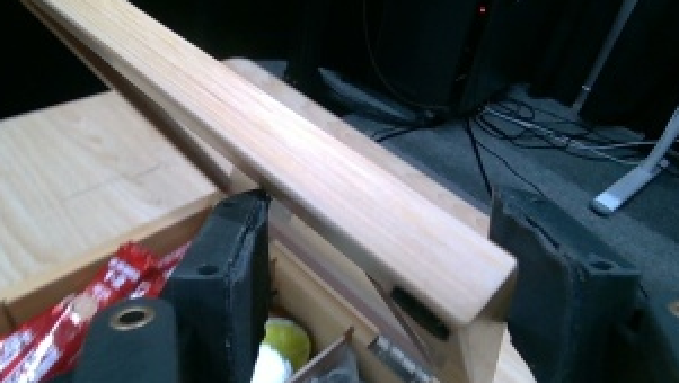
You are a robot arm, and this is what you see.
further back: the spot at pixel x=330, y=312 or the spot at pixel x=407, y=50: spot at pixel x=407, y=50
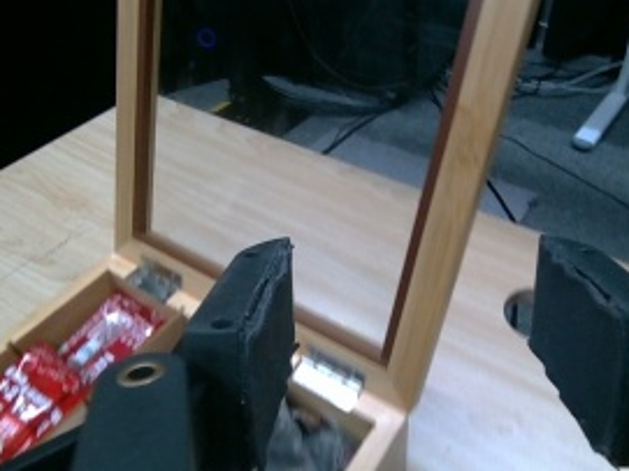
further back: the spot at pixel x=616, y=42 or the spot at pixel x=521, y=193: spot at pixel x=616, y=42
